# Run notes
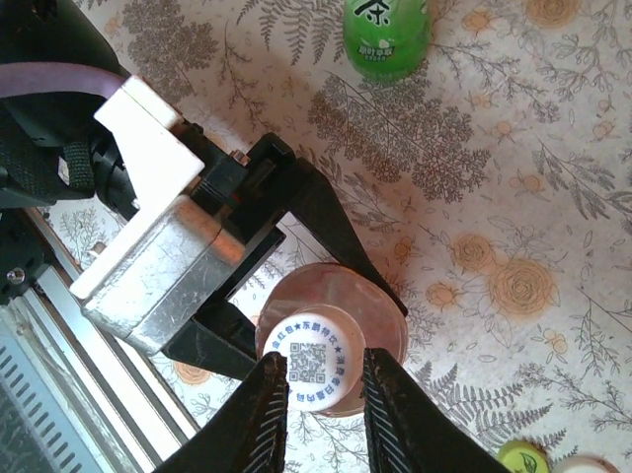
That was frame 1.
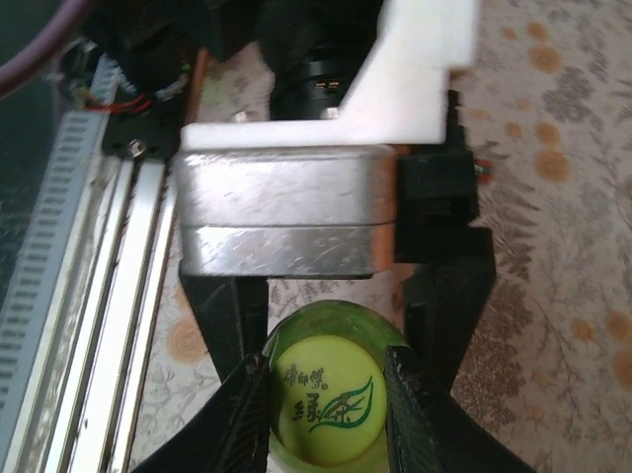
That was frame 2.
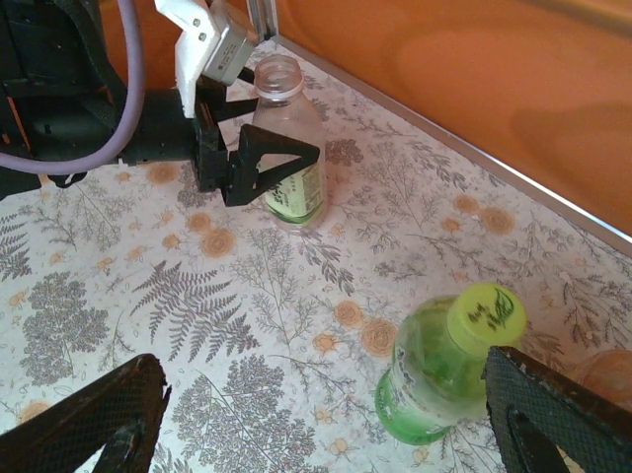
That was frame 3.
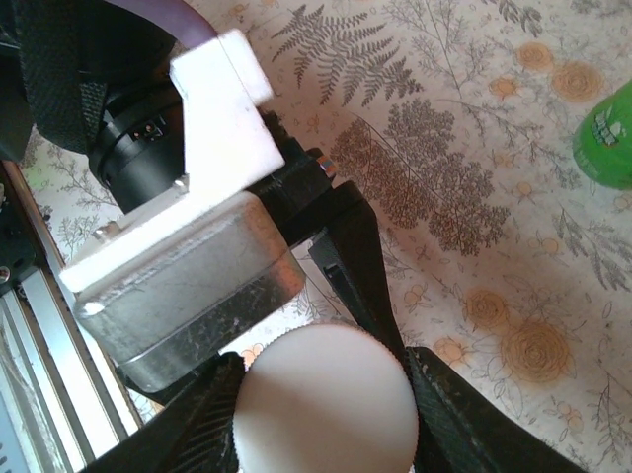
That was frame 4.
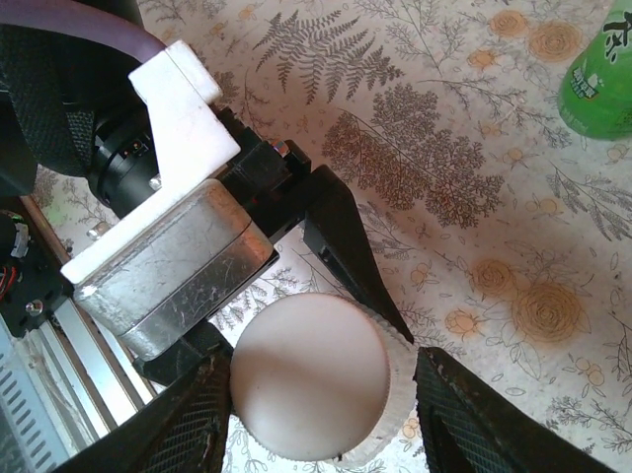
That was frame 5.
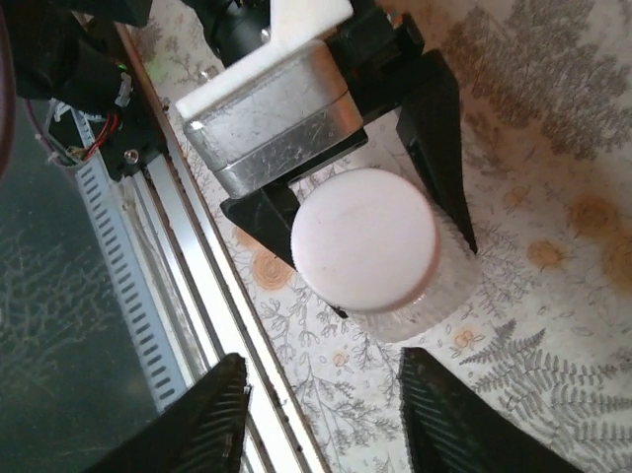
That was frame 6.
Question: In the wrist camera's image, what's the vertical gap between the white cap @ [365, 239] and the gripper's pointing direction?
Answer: up by 2.7 centimeters

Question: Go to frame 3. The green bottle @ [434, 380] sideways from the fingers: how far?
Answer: right by 5.6 centimeters

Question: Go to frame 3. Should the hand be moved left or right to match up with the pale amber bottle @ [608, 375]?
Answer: right

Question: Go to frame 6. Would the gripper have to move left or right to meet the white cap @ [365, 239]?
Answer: right

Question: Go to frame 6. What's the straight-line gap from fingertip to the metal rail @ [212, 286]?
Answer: 27.1 centimeters

